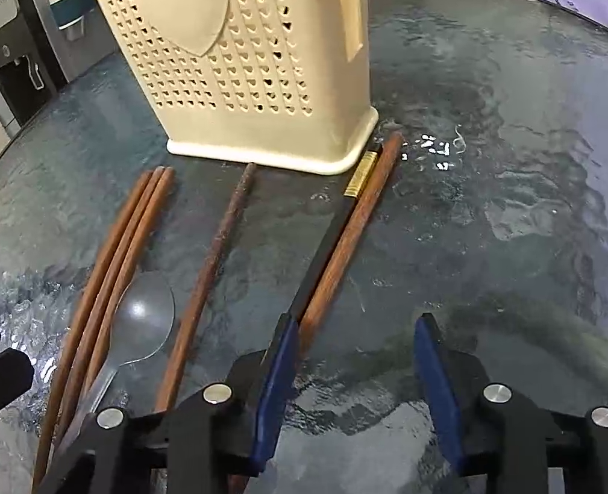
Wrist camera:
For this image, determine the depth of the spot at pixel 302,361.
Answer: Roughly 5.4 inches.
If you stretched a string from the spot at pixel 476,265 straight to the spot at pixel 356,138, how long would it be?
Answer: Roughly 3.7 inches.
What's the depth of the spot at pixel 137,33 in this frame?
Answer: Roughly 6.2 inches.
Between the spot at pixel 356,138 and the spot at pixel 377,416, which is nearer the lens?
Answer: The spot at pixel 377,416.
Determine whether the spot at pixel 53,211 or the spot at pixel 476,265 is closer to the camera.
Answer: The spot at pixel 476,265.
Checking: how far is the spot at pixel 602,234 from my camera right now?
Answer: Roughly 5.3 inches.
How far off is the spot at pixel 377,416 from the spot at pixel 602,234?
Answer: Roughly 5.3 inches.
